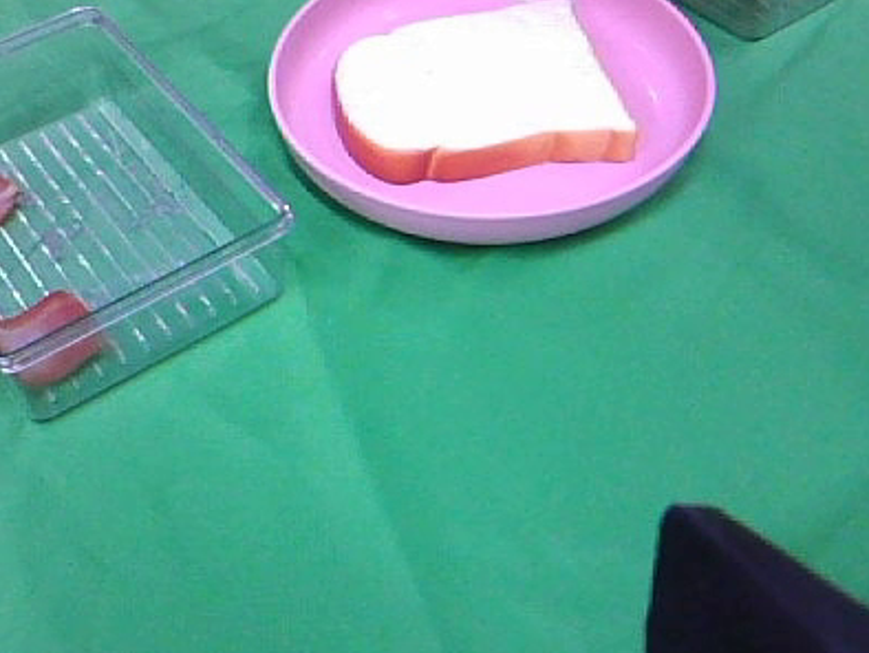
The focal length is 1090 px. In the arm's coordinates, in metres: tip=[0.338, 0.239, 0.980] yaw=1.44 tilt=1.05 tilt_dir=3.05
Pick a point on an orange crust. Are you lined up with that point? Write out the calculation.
Orange crust: pixel (570, 146)
Where the gripper would land, going straight down: below the image
Error right in the image: about 0.111 m
Error up in the image: about 0.325 m
Image right, in the arm's axes = (cos(yaw), sin(yaw)) = (cos(1.44), sin(1.44)) = (0.130, 0.991)
Image up, in the arm's axes = (-sin(yaw), cos(yaw)) = (-0.991, 0.130)
Move = error right * image right + error up * image up = 0.111 * (0.130, 0.991) + 0.325 * (-0.991, 0.130) = (-0.308, 0.152) m
Target = tip + move = (0.338, 0.239) + (-0.308, 0.152) = (0.030, 0.391) m
Length of the move = sqrt((-0.308)^2 + 0.152^2) = 0.343 m
Lined up (within 0.02 m)? 0.343 >= 0.02, so no
